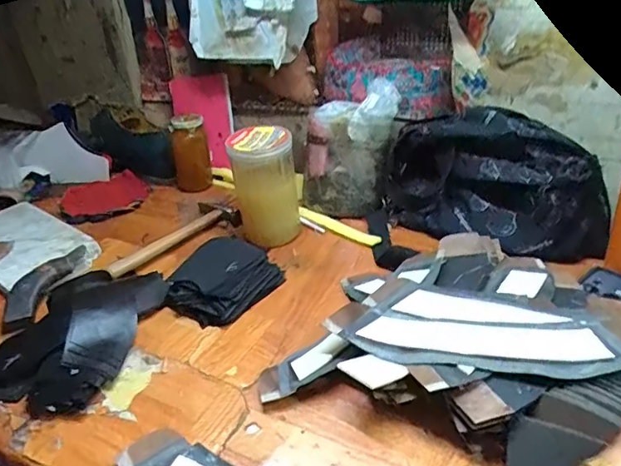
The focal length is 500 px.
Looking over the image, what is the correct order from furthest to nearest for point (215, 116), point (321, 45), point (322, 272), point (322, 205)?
point (215, 116)
point (321, 45)
point (322, 205)
point (322, 272)

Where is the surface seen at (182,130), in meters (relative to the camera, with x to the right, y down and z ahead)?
(-0.244, -0.195, 0.939)

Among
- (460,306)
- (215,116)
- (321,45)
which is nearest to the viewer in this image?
(460,306)

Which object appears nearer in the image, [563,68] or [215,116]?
[563,68]

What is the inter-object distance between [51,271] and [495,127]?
67.0cm

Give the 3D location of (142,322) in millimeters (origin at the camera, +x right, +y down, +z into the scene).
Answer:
(-218, 116, 639)

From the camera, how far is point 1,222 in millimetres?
926

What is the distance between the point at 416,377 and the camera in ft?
1.575

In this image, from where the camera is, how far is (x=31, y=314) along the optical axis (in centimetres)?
66.1

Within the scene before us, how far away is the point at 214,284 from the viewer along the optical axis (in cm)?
64.8

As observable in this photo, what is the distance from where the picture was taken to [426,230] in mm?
772

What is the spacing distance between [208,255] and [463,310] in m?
0.342

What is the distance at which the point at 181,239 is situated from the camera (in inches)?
31.27

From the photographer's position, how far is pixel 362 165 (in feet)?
2.647

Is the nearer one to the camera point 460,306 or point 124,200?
point 460,306

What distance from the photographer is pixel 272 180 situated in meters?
0.754

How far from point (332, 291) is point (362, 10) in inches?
18.59

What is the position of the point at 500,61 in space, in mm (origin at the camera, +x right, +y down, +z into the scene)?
(290, -262, 780)

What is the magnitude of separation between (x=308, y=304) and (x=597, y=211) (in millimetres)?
415

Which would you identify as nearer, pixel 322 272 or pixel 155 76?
pixel 322 272

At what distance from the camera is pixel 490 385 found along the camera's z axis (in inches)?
18.22

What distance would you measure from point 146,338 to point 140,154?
22.26 inches

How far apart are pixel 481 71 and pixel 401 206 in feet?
0.802
